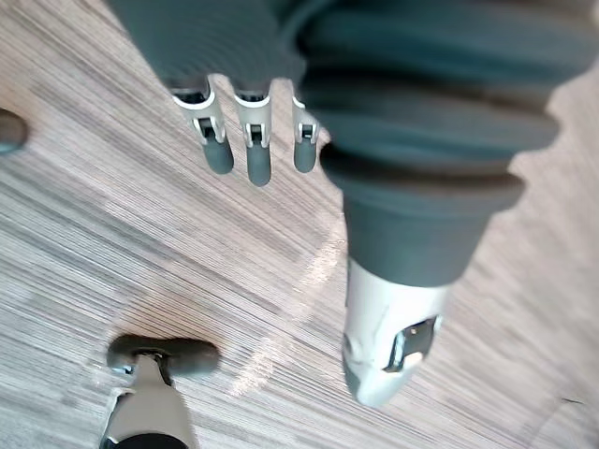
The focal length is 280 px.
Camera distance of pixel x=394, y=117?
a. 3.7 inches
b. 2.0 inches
b
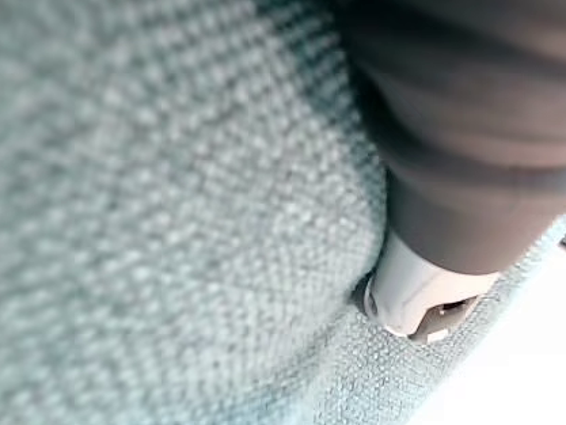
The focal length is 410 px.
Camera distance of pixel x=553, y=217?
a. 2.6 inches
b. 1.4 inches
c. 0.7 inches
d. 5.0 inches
a
